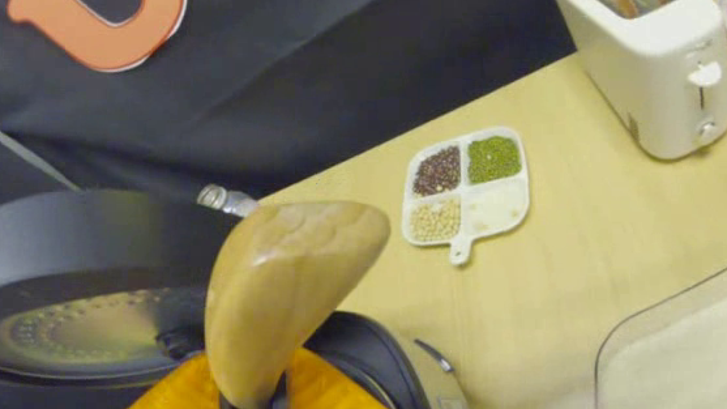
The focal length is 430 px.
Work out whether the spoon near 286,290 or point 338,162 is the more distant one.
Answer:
point 338,162
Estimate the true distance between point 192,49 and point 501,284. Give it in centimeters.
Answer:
58.5
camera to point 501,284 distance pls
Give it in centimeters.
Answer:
43.4
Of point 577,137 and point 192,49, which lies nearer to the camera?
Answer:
point 577,137
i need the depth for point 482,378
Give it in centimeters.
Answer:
37.8
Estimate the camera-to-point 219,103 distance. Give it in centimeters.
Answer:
66.5
